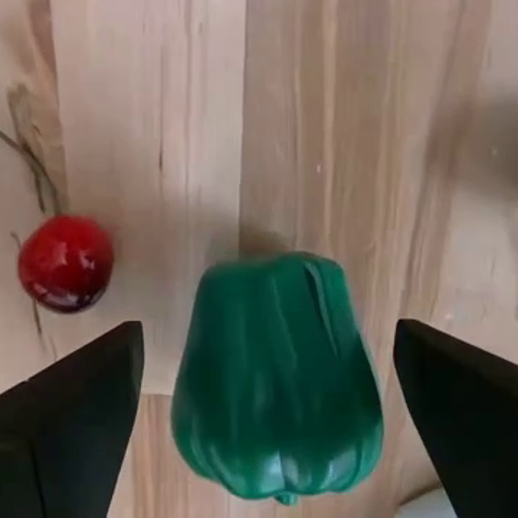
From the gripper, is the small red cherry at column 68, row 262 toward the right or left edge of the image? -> left
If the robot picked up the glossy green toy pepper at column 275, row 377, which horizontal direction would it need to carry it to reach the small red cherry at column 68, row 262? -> left
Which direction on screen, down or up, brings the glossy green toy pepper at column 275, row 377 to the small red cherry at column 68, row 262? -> up
